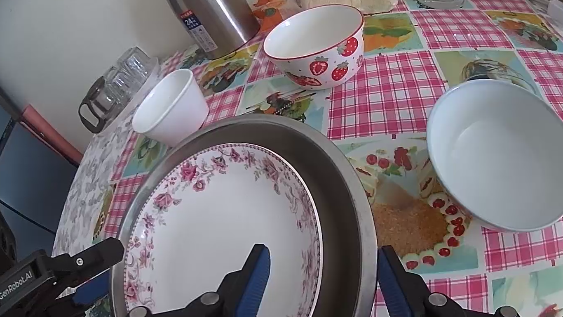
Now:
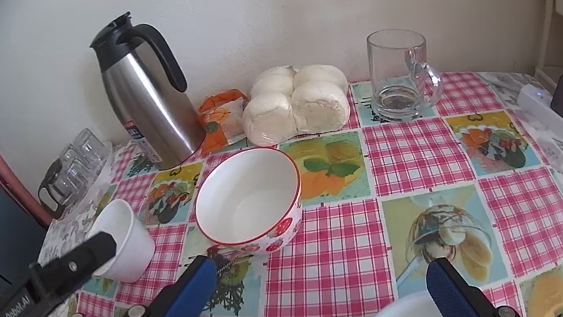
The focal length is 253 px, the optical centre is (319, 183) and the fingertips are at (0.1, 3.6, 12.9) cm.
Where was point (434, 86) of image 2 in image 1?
out of view
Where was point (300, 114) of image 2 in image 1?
out of view
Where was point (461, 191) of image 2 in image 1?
[503, 54]
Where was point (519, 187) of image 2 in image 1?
[553, 62]
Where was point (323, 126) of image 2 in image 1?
[375, 6]
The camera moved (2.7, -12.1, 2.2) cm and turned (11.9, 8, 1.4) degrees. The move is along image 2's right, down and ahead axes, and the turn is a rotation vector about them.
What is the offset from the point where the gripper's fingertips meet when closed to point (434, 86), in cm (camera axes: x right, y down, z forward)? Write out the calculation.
Match in image 1: out of view, so can't triangulate
Depth by eye ≈ 26.3 cm
Right of the camera ≈ 13.6 cm
Down from the camera ≈ -11.5 cm
Offset = (right, down, depth) - fingertips = (13.6, -11.5, 26.3) - (0.1, 3.6, 12.9) = (13.5, -15.1, 13.4) cm
Is that point where the fingertips would close? no
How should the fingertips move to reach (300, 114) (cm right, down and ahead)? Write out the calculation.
Match in image 1: out of view, so can't triangulate
Depth by eye ≈ 32.8 cm
Right of the camera ≈ -2.5 cm
Down from the camera ≈ -9.1 cm
Offset = (right, down, depth) - fingertips = (-2.5, -9.1, 32.8) - (0.1, 3.6, 12.9) = (-2.6, -12.7, 19.9) cm
Is that point where the fingertips would close? no
